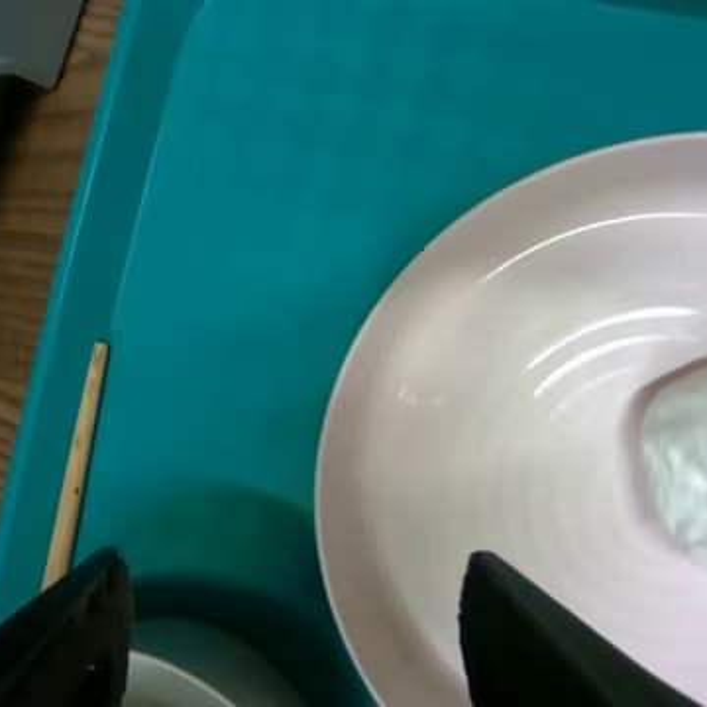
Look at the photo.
The large plate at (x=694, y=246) — how much sideways and how much up or down to line up (millimeters)? right by 100 mm / up by 29 mm
Moving forward 30 mm along where it's aimed, does the hand stay short of the large plate? yes
